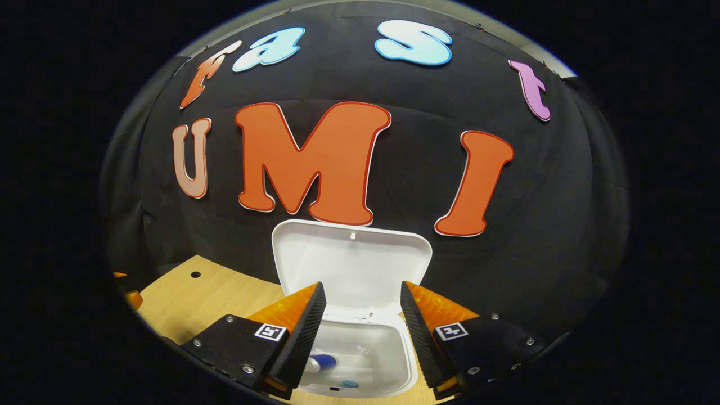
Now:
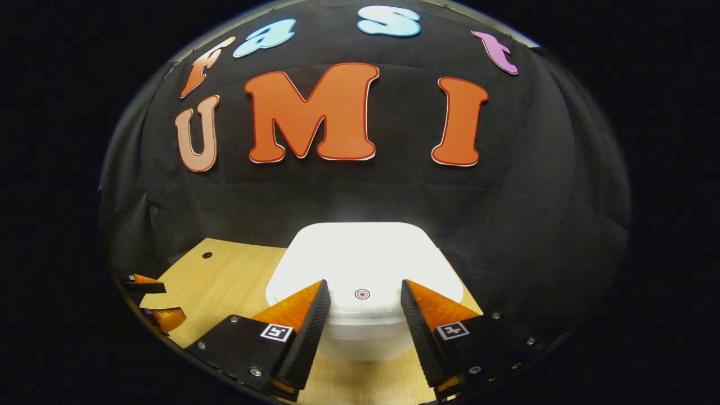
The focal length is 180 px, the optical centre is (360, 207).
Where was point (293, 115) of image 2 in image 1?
[285, 164]
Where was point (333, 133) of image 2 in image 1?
[327, 194]
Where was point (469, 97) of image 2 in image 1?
[492, 158]
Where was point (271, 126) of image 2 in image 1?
[261, 172]
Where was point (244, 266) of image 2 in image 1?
[231, 295]
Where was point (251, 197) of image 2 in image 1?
[240, 236]
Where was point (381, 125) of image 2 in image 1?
[383, 190]
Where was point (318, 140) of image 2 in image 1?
[311, 199]
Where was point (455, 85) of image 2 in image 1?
[480, 141]
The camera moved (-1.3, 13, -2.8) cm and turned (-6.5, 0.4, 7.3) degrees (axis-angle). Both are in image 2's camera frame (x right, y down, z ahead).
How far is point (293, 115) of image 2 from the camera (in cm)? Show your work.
Same point in image 1: (285, 164)
Lens distortion: too large to triangulate
Depth by eye ≈ 35.4 cm
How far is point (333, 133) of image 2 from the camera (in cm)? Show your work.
Same point in image 1: (327, 194)
Lens distortion: too large to triangulate
Depth by eye ≈ 38.6 cm
